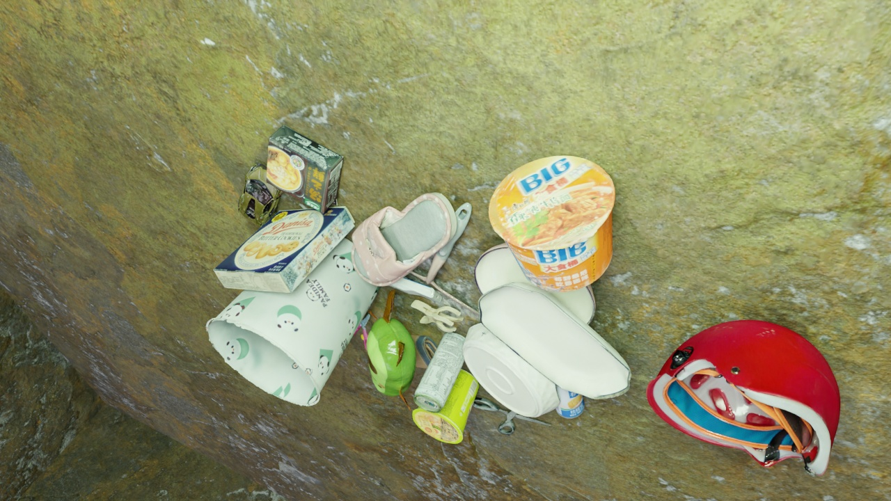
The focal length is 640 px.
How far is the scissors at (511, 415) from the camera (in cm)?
133.8
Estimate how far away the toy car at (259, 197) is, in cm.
115.3
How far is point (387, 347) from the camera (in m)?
1.150
